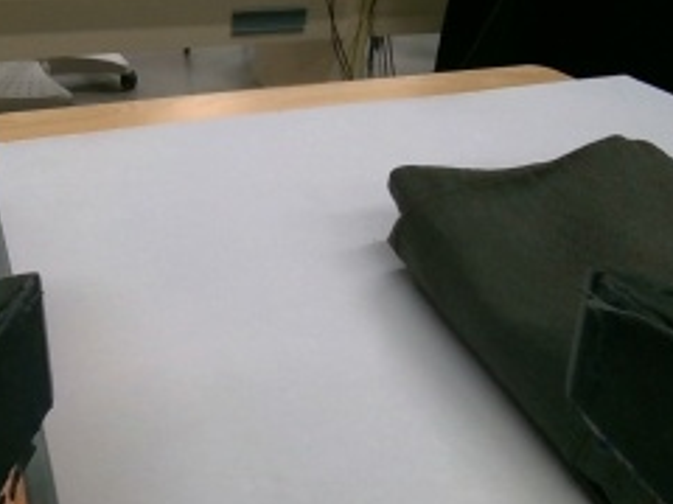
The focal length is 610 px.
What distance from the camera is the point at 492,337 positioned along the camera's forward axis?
261mm

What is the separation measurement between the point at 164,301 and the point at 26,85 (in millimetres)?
1690

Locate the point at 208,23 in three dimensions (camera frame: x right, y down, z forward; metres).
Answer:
(-0.315, -0.560, 1.470)

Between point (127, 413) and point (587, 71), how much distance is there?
160.5 cm

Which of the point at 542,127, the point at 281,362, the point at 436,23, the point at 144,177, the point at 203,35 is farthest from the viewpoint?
the point at 436,23

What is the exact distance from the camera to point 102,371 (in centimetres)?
23.4

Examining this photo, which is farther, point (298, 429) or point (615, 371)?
point (298, 429)

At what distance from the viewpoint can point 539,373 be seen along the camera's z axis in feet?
0.803

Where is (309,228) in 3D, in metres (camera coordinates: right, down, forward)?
(-0.016, -0.013, 0.346)

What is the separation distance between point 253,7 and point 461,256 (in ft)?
4.569

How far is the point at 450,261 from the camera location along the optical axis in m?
0.282

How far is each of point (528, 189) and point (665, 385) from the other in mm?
249

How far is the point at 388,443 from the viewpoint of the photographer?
0.232 m

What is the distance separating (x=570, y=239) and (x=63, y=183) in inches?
10.81

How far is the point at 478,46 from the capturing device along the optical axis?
150.0cm

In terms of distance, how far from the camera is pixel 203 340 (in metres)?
0.258

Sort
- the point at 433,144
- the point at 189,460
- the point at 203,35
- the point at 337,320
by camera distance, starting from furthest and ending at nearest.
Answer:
1. the point at 203,35
2. the point at 433,144
3. the point at 337,320
4. the point at 189,460

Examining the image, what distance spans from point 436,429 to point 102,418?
0.127 metres

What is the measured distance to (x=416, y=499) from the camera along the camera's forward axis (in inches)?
8.43

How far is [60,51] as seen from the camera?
4.325ft

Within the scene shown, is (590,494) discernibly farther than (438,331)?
No

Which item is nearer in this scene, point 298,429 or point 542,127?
point 298,429

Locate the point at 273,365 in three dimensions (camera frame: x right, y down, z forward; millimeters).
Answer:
(-27, 48, 254)
